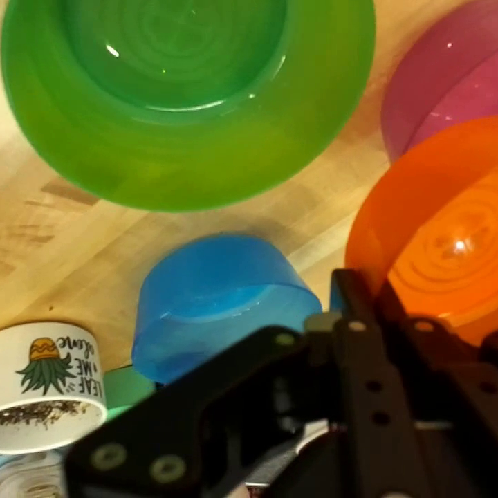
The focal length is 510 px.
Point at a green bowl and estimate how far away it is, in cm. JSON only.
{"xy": [187, 162], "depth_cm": 22.0}
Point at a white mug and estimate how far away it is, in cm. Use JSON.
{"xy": [34, 395], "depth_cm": 29.0}
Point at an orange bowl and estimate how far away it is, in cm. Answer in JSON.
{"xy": [492, 229], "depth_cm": 20.6}
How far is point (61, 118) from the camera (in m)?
0.185
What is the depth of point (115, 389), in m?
0.389
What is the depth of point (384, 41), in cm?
23.1
